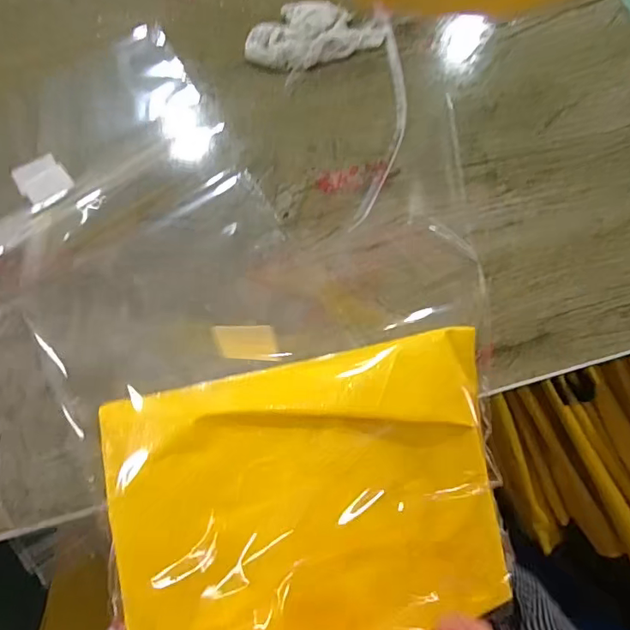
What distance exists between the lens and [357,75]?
50.9 cm

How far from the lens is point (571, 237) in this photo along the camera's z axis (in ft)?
1.528

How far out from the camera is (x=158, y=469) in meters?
0.292

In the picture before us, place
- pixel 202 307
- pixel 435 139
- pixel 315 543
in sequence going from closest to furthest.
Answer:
pixel 315 543 < pixel 202 307 < pixel 435 139

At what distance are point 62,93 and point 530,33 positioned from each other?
1.509ft

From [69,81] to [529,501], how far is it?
0.770 metres

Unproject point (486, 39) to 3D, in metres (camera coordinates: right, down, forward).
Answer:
(0.169, -0.272, 0.520)

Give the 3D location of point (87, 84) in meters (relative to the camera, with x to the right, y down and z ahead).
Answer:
(-0.219, -0.221, 0.496)

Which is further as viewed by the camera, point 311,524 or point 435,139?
point 435,139

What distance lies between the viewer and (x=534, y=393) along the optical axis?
727mm

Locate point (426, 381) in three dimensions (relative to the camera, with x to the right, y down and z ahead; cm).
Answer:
(6.5, 3.8, 30.3)

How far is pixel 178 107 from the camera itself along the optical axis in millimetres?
490

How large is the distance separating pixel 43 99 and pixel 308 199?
0.275 m

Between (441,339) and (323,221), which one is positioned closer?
(441,339)

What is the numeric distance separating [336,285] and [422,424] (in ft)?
0.559

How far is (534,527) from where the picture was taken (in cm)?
74.2

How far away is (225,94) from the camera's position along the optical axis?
0.500m

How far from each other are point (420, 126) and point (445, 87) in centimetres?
5.3

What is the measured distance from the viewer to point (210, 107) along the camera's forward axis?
495mm

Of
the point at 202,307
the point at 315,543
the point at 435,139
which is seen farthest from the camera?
the point at 435,139

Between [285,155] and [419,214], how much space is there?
5.21 inches

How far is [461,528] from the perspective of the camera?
30.7cm

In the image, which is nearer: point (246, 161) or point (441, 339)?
point (441, 339)
